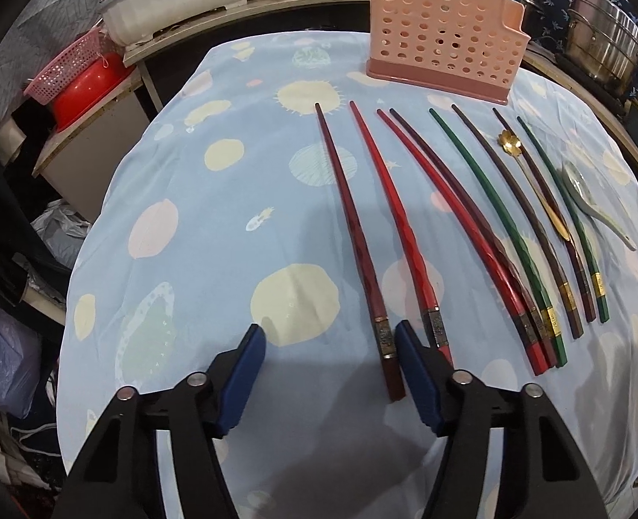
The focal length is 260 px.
the surface at x=287, y=184 depth from viewpoint (cm): 17
farther one between the surface at x=464, y=186 and the surface at x=229, y=98: surface at x=229, y=98
the surface at x=112, y=260–the surface at x=287, y=184 distance (cm): 14
estimated depth of the surface at x=376, y=138 (cm): 19
viewer distance to the surface at x=112, y=260 (cm): 15
the surface at x=366, y=212 or the surface at x=209, y=372 in front: surface at x=209, y=372
measured distance the surface at x=229, y=98 to the surface at x=464, y=186 (cm): 25
